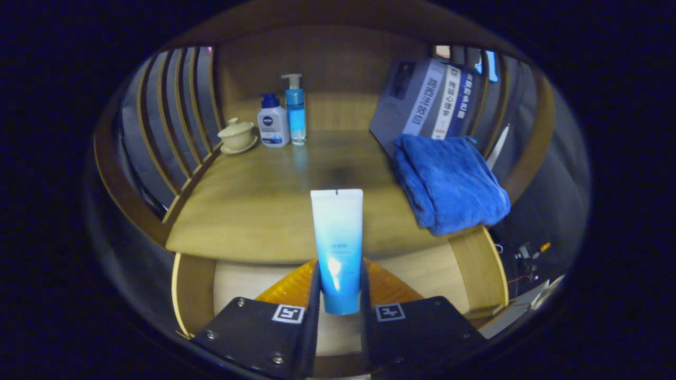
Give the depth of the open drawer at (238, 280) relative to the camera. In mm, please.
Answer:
approx. 242 mm
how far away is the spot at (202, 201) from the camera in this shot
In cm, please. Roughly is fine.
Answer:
approx. 22 cm
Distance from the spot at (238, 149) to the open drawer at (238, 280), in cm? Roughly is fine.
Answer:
approx. 31 cm
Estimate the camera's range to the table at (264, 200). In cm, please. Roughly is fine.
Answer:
approx. 23 cm
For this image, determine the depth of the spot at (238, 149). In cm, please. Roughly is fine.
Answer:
approx. 31 cm
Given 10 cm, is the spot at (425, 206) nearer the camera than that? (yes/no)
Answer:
no
